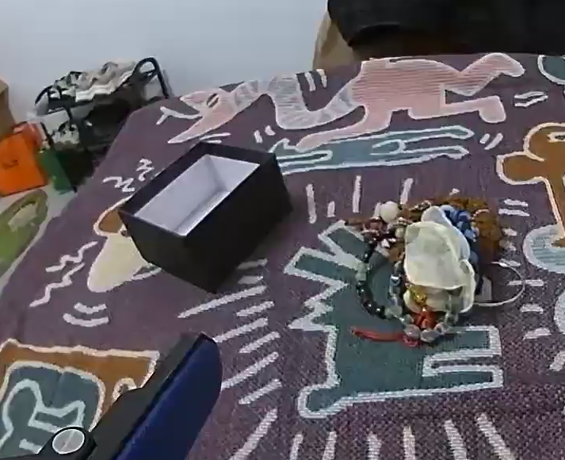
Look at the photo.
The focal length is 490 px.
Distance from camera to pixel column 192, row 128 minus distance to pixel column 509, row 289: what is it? approximately 13.6 inches
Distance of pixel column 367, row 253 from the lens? approximately 14.2 inches
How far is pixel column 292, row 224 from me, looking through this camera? approximately 17.4 inches
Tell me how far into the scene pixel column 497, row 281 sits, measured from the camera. approximately 12.7 inches
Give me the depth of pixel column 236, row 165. approximately 18.5 inches
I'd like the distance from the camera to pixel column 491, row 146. approximately 17.6 inches
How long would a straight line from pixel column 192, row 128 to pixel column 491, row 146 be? approximately 15.6 inches
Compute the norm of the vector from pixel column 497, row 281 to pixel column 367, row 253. approximately 3.9 inches
